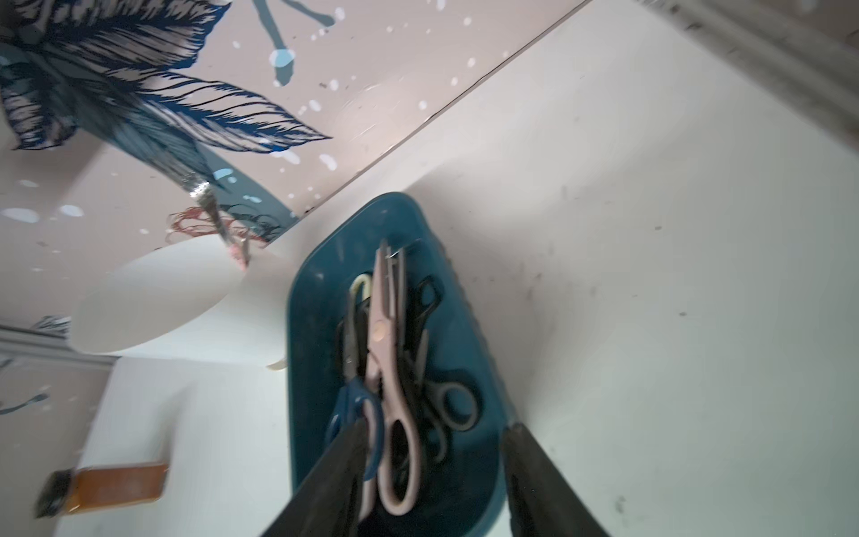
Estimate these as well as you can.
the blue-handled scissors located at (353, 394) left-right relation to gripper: Left
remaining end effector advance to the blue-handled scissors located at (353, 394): 10 cm
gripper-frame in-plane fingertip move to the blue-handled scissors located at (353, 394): Left: 6 cm, down: 10 cm
